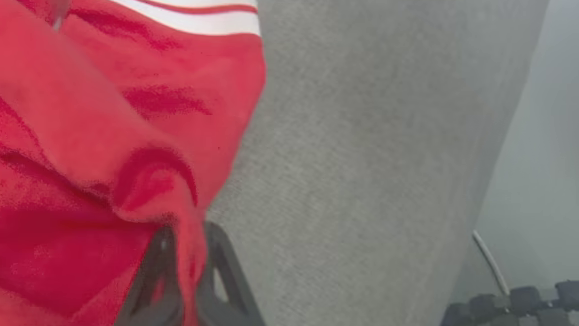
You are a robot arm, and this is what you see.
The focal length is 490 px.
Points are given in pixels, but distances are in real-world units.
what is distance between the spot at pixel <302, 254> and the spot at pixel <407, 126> 0.089 metres
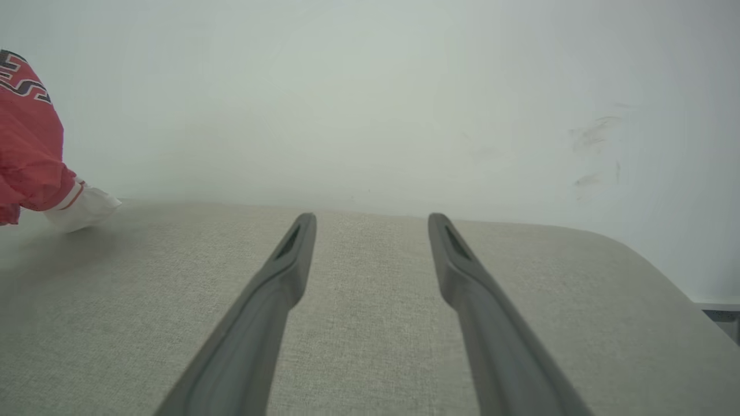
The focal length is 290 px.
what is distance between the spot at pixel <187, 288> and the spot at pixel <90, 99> 0.601 metres
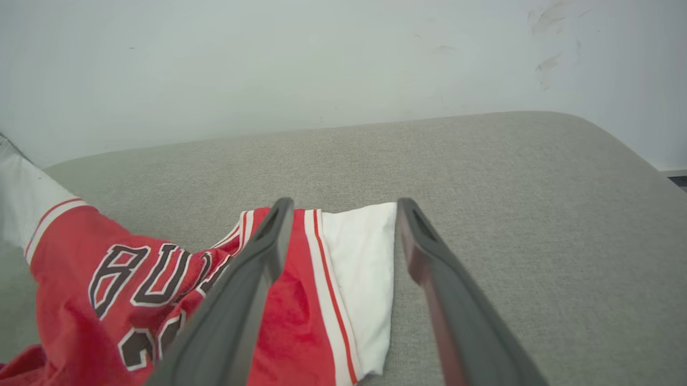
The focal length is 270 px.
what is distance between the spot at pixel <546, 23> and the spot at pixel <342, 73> 0.385 metres
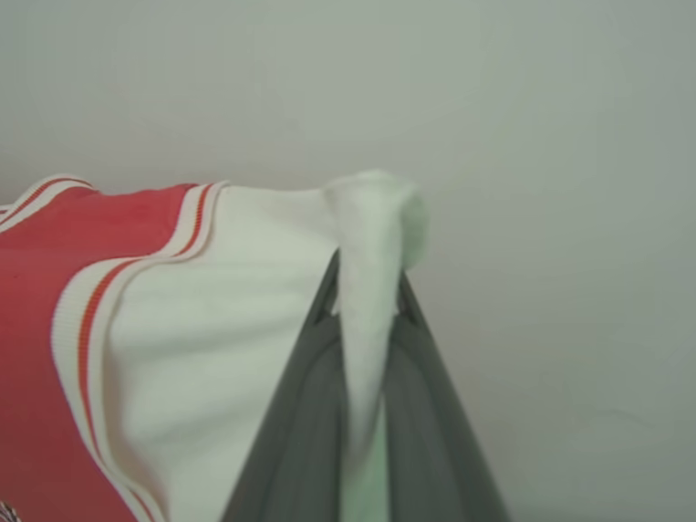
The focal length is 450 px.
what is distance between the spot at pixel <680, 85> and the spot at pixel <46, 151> 0.340 metres
